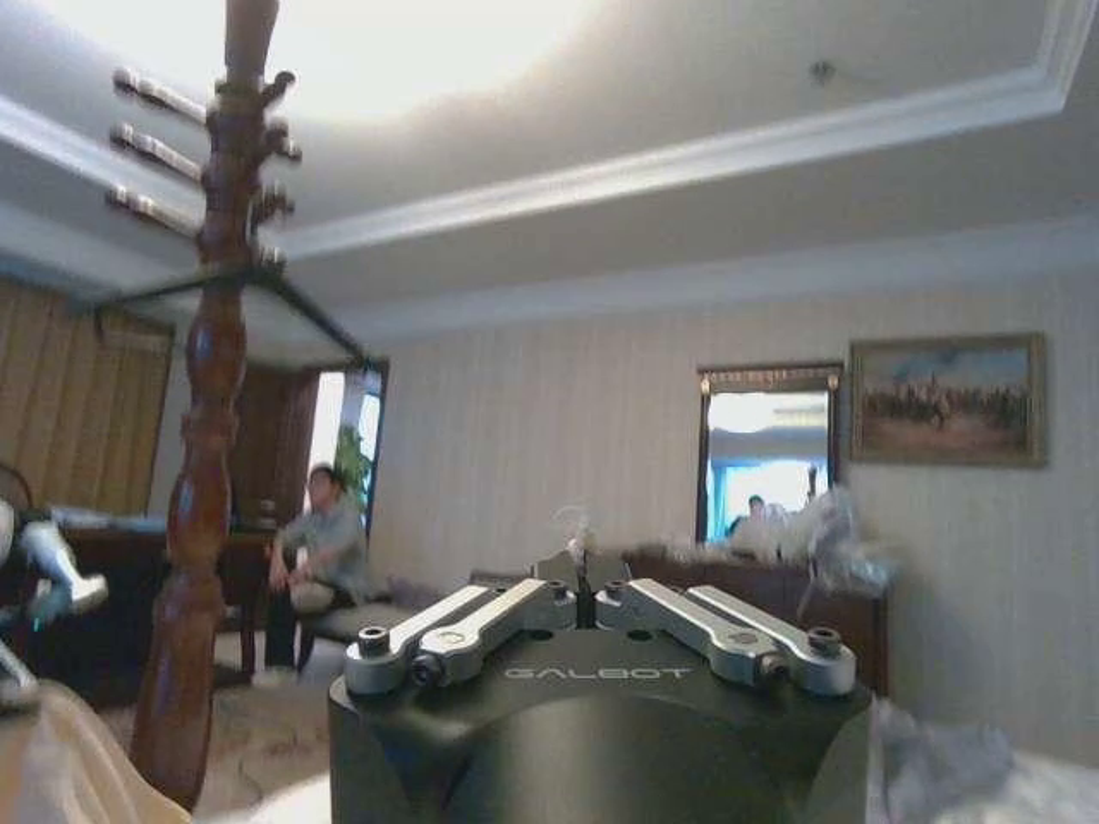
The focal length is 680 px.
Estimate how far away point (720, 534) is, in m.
3.521
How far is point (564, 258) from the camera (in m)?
3.859
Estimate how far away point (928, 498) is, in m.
3.121
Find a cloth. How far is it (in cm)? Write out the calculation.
Position in the image: (315, 531)
Edge pixels: (313, 512), (353, 600)
Size in the image = sqrt((353 - 313)^2 + (600 - 512)^2) = 97 px
Physical size ≈ 56.7 cm
Depth = focal length * physical size / size in the image = 680 * 56.7 / 97 = 397.5 cm
